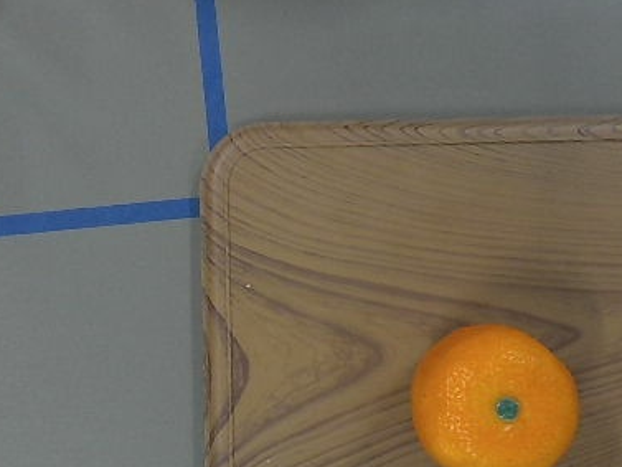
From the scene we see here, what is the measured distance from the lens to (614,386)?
37.5 centimetres

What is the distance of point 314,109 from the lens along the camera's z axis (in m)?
0.39

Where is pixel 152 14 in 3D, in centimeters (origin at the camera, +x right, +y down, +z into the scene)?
(-8.1, -11.2, 39.4)

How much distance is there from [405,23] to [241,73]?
0.09 meters

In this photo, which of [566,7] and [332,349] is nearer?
[332,349]

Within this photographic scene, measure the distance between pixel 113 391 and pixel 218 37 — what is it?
0.608 feet

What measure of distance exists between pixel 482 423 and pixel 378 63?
7.30 inches

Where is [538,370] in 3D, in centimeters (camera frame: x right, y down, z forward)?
(9.8, 5.9, 32.7)

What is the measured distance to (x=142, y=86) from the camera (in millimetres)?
390

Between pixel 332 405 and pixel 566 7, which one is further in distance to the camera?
pixel 566 7

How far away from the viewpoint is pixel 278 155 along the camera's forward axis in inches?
15.01

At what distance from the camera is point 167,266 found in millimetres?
382

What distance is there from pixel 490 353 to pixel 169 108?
19.8 centimetres

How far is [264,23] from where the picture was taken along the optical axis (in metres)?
0.39

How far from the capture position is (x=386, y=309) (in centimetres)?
37.6

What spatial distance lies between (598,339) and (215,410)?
7.52 inches

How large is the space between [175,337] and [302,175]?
0.10 metres

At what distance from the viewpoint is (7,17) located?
1.288 feet

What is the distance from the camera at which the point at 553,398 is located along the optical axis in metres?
0.32

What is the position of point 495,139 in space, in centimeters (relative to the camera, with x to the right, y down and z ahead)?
(9.2, -4.7, 38.4)
